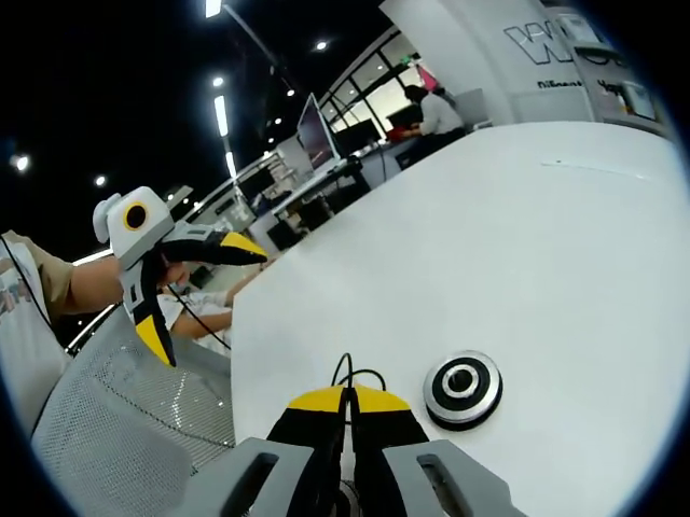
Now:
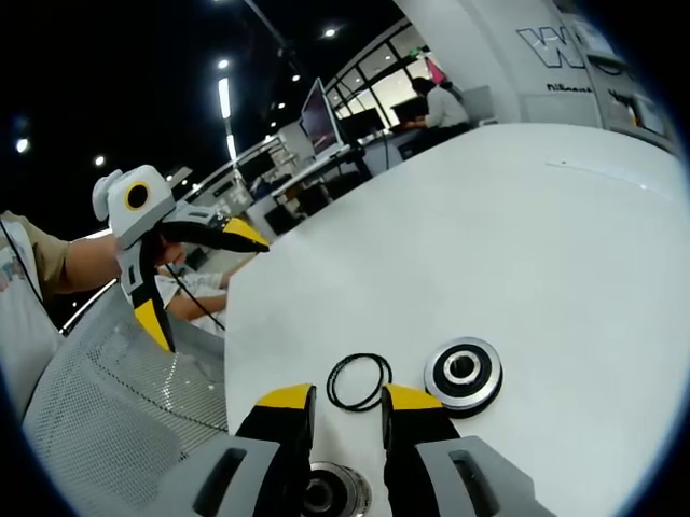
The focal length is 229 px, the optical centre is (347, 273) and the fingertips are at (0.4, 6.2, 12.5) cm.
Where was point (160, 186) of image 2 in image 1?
[157, 207]
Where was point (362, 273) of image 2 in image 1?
[362, 287]
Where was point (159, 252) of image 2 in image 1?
[161, 272]
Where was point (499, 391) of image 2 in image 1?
[498, 404]
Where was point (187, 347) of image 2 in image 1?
[192, 365]
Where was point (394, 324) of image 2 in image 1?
[394, 339]
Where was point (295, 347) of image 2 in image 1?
[300, 363]
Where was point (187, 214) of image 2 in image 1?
[186, 233]
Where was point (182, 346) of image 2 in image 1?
[188, 364]
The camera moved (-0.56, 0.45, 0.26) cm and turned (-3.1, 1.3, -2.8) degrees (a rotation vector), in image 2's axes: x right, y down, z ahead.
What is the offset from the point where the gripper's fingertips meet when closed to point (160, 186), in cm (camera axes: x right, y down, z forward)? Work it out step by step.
In image 1: (157, 207)
Lens distortion: too large to triangulate
Depth ≈ 16.0 cm
Right of the camera ≈ -18.9 cm
Down from the camera ≈ -8.8 cm
Offset = (right, down, depth) − fingertips = (-18.9, -8.8, 16.0) − (0.4, 6.2, 12.5) = (-19.3, -15.0, 3.5) cm
Between the fingers? no
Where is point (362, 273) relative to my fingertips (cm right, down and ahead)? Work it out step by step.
In image 1: (362, 287)
Lens distortion: small
Corrected for the turn = (362, 287) rotated by (3.1, -1.3, 2.8) degrees = (356, 275)
Shift in x = 356 − 362 = -6 px, too small to triangulate
Depth ≈ 24.9 cm
Right of the camera = (x − centre x) × depth / focal length = (362 − 347) × 24.9 / 229 = 1.6 cm
Down from the camera = (y − centre y) × depth / focal length = (273 − 273) × 24.9 / 229 = 0.0 cm
Offset = (right, down, depth) − fingertips = (1.6, 0.0, 24.9) − (0.4, 6.2, 12.5) = (1.2, -6.2, 12.4) cm
Between the fingers? no
